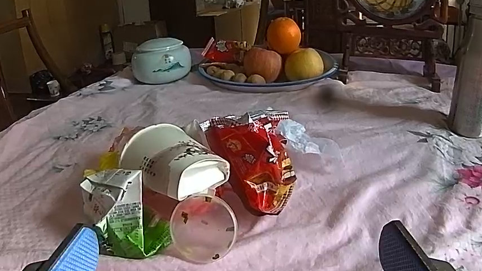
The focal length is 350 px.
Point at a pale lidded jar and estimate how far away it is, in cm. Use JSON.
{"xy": [161, 60], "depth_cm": 72.3}
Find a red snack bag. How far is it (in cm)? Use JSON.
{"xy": [256, 161], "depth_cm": 31.4}
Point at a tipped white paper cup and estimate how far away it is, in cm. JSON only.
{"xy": [177, 161], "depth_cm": 27.4}
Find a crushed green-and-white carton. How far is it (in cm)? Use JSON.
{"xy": [120, 215], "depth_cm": 27.2}
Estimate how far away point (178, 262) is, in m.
0.269
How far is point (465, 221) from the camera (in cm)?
28.8
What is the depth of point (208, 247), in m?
0.265
